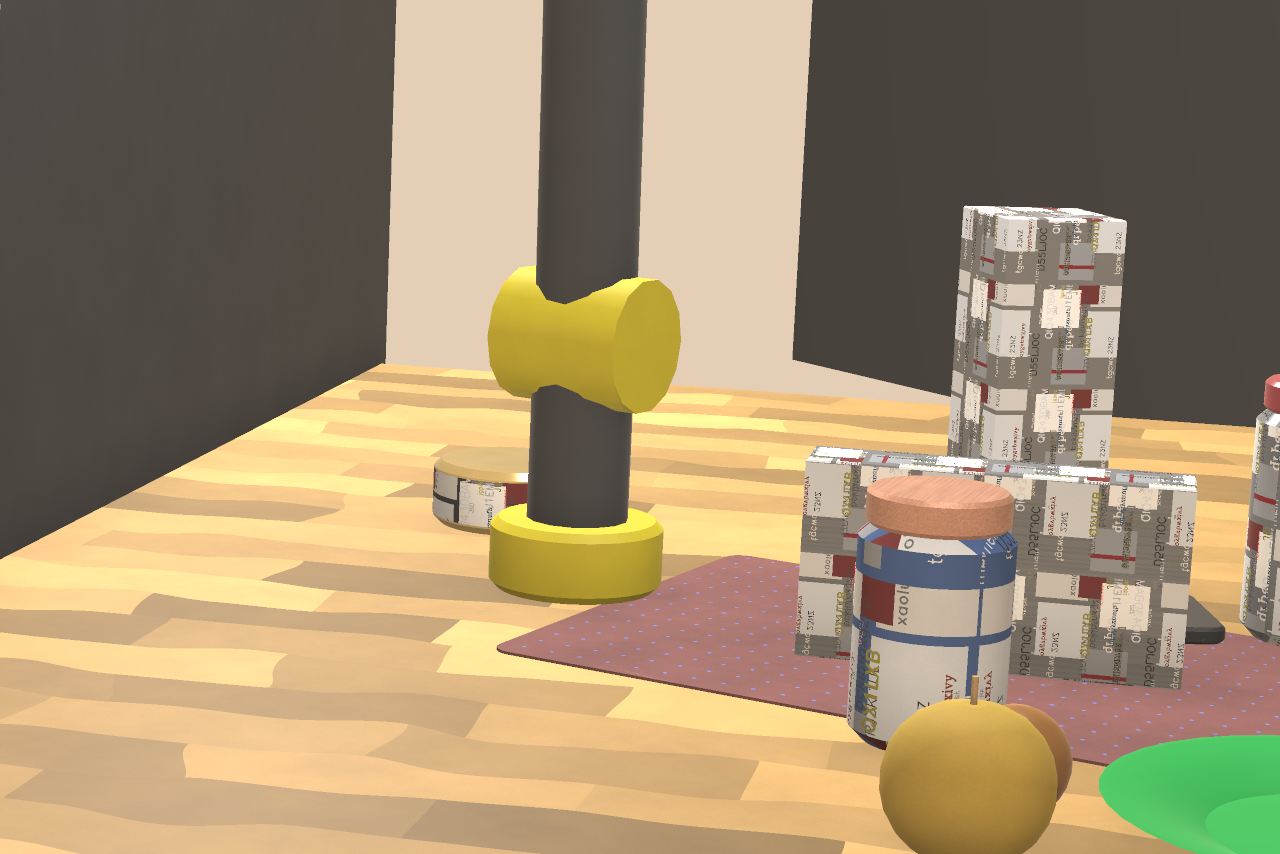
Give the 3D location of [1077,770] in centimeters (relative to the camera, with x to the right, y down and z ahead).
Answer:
(17.5, 13.7, 106.9)

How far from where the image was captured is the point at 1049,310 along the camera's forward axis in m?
1.452

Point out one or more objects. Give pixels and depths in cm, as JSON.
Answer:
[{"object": "box", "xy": [1036, 335], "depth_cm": 145.3}]

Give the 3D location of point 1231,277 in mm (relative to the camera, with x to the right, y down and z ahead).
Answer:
(1264, -319, 5723)

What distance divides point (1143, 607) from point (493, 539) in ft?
1.062

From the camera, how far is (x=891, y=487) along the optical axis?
1.079m

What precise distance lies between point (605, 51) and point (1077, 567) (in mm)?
328

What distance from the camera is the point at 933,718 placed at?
0.936 m

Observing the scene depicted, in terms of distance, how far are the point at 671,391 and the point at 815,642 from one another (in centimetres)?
75.7

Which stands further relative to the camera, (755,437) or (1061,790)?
(755,437)

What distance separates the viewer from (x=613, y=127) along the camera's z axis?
127.3 cm

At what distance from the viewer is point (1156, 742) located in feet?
3.638

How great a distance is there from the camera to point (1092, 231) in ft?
4.758

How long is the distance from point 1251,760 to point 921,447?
74.3cm

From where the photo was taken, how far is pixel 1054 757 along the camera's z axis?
0.986m

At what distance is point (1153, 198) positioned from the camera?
5894 mm

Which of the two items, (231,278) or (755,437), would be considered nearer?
(231,278)

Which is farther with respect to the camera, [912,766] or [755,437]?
[755,437]
